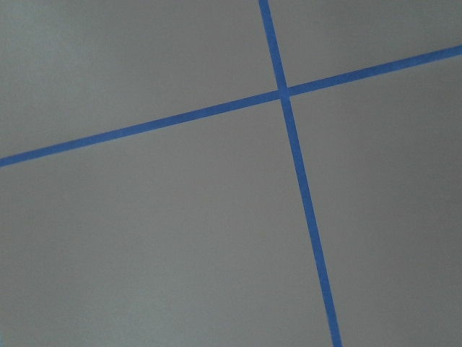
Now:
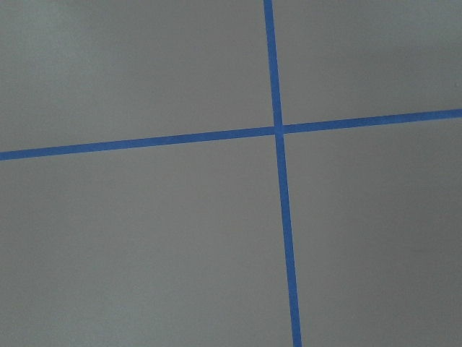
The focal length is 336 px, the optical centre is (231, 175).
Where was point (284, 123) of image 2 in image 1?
[288, 85]
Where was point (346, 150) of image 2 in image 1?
[360, 104]
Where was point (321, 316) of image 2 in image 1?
[355, 285]
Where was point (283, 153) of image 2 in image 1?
[291, 118]
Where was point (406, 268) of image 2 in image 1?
[442, 223]
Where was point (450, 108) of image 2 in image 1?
out of view
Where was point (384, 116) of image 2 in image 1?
[397, 61]
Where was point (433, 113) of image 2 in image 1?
[452, 48]
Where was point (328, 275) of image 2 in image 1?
[357, 241]
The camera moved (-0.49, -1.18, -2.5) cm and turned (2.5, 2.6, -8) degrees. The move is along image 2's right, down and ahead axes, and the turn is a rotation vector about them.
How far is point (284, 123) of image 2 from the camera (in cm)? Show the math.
Match in image 1: (288, 85)
Lens distortion: small
Without the rotation = (288, 85) rotated by (-2.5, -2.6, 8) degrees = (283, 109)
Disparity in y = 109 − 123 = -14 px
Pixels from centre = 109 − 175 = -66 px
Depth = (focal length × move down − pixels from centre × move ahead) ÷ disparity = (336 × (-1.18) − (-66) × (-2.5)) ÷ (-14) = (-396.48 − 165) ÷ (-14) = -561.48 ÷ (-14) = 40.1 cm
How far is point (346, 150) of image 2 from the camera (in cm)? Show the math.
Match in image 1: (360, 104)
Lens distortion: small
Without the rotation = (360, 104) rotated by (-2.5, -2.6, 8) degrees = (349, 137)
Disparity in y = 137 − 150 = -13 px
Pixels from centre = 137 − 175 = -38 px
Depth = (focal length × move down − pixels from centre × move ahead) ÷ disparity = (336 × (-1.18) − (-38) × (-2.5)) ÷ (-13) = (-396.48 − 95) ÷ (-13) = -491.48 ÷ (-13) = 37.8 cm
